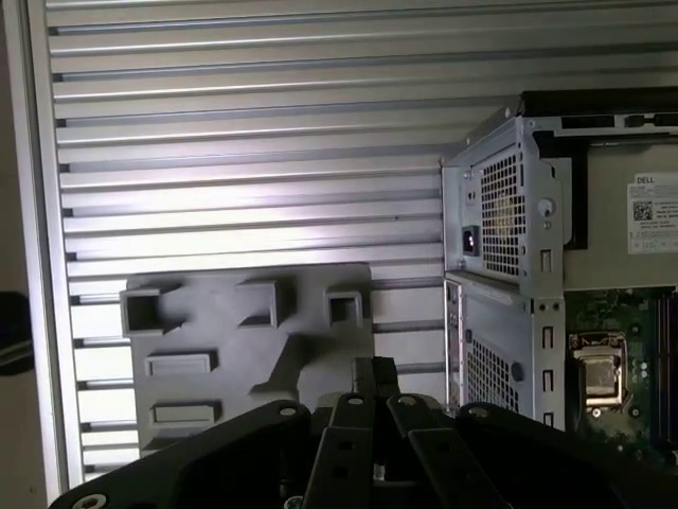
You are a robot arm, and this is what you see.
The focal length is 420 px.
Input: Could you figure out which of the surface at (534, 206) and the surface at (300, 302) is farther away?
Output: My answer is the surface at (300, 302).
Input: So how far away from us is the surface at (263, 246) in this picture? Answer in cm.
Output: Its depth is about 37.5 centimetres.
Input: Which sits further from the lens, the surface at (659, 198) or the surface at (353, 190)?
Output: The surface at (353, 190) is further away.
Input: Estimate how far from the lens the surface at (86, 426) is. Answer in cm.
Output: That's 38.7 centimetres.
Input: Quick one: depth of the surface at (340, 110)? Answer in cm.
Output: Somewhere near 36.7 centimetres.
